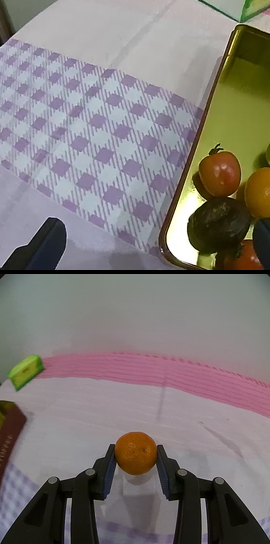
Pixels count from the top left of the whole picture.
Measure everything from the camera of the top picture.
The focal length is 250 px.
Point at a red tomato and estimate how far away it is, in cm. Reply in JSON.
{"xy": [220, 172], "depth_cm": 17.4}
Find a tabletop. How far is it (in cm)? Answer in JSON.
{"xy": [64, 127], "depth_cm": 21.2}
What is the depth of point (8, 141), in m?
0.203
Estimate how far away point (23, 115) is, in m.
0.217
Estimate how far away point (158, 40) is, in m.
0.272
